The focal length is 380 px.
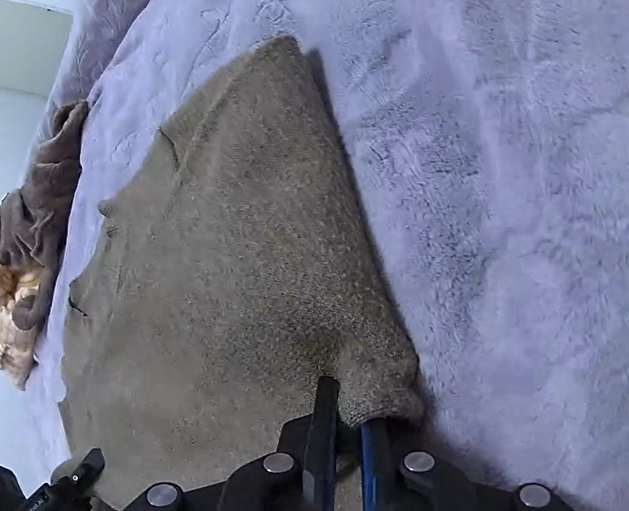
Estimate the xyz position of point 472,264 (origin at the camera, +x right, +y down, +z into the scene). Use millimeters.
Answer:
(37, 2, 85)

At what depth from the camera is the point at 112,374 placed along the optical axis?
9.17 inches

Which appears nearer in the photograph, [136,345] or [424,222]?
[424,222]

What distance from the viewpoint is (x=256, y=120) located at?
13.6 centimetres

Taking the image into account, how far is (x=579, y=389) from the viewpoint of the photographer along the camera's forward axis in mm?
64

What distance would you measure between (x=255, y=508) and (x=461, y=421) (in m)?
0.054

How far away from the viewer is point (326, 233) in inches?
4.44

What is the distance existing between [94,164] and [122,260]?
0.205 metres

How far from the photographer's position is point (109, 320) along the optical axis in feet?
0.819

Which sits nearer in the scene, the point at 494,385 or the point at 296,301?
the point at 494,385

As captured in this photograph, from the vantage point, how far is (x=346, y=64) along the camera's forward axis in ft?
0.403

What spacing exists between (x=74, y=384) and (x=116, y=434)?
0.144m

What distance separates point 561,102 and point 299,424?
10.5 cm

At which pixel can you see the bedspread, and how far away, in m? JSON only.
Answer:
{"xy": [602, 184], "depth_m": 0.062}

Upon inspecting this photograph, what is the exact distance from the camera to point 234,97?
15.0 cm

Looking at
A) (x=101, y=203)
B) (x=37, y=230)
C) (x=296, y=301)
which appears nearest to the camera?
(x=296, y=301)

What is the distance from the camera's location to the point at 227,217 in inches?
5.54

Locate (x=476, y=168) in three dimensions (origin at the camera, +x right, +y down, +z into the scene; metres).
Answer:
(0.039, -0.022, 0.086)
